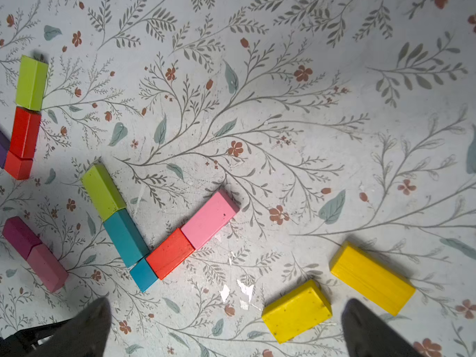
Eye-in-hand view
remaining stroke from fingertips to the yellow block near (297, 311): 8.3 centimeters.
the yellow block near (297, 311) offset above or below gripper aim (wrist camera): Down by 11.7 centimeters.
sideways move to the yellow block near (297, 311): Right by 6.4 centimeters.
